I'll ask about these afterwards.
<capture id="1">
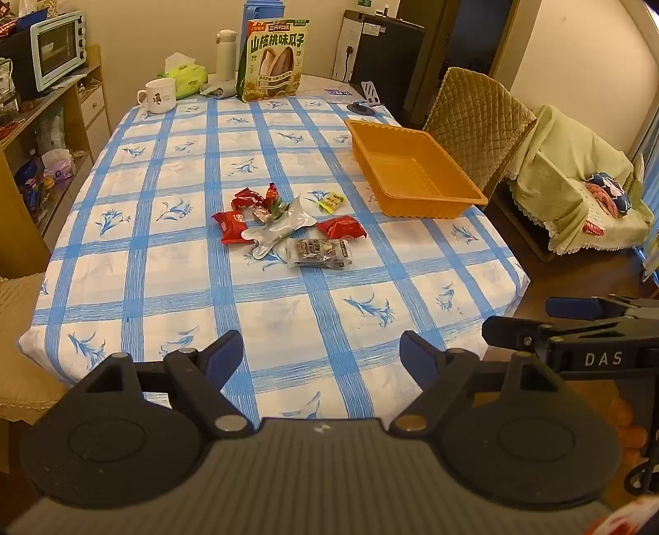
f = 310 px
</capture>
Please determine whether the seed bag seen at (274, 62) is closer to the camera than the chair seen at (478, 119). Yes.
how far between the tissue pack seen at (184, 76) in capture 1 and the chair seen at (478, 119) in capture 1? 100.8 cm.
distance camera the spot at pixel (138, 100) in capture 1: 63.3 cm.
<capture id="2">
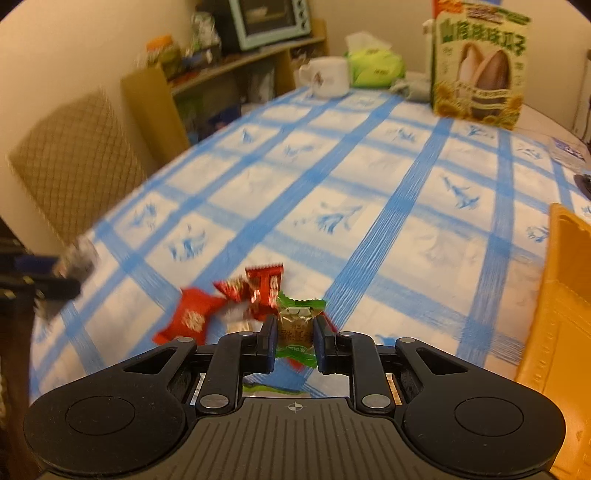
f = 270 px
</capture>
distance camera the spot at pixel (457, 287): 21.4 cm.
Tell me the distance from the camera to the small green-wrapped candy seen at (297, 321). 13.1 cm.
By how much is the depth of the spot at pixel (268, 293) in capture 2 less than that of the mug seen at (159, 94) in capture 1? 40.7 cm.
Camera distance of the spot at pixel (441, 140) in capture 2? 36.9 cm.
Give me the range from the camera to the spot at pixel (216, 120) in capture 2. 111.3 cm.
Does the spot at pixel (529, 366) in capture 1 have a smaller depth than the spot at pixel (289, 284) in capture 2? Yes.
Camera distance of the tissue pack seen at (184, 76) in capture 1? 72.2 cm.
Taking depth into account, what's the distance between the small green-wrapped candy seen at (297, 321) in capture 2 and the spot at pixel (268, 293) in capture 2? 9.7 cm.
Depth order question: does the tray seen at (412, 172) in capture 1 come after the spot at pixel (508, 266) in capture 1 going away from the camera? Yes.
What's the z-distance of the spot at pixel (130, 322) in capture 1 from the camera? 31.0 cm.
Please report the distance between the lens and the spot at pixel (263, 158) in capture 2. 39.3 cm.
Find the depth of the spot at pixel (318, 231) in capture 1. 45.9 cm.
